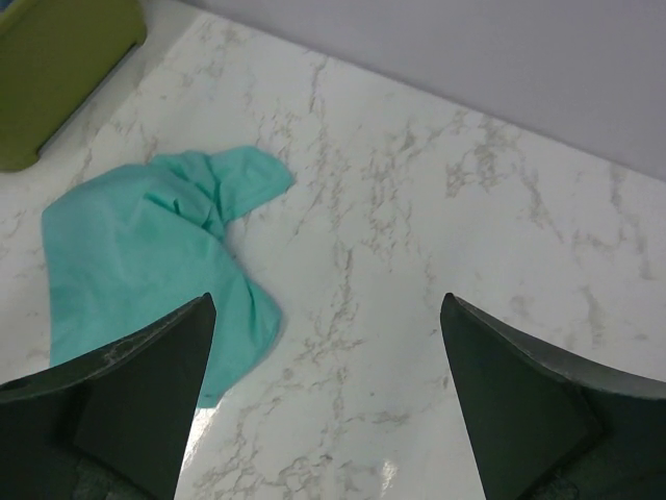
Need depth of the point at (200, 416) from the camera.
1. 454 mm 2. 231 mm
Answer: 1.
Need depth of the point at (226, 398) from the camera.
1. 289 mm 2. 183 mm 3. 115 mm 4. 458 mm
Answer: 4.
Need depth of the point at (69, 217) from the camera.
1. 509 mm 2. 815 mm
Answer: 1.
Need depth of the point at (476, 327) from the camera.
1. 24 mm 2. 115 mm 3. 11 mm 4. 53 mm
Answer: 2.
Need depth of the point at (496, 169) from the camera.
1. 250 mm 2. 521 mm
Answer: 2.
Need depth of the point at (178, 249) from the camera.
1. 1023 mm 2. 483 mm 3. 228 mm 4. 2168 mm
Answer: 2.
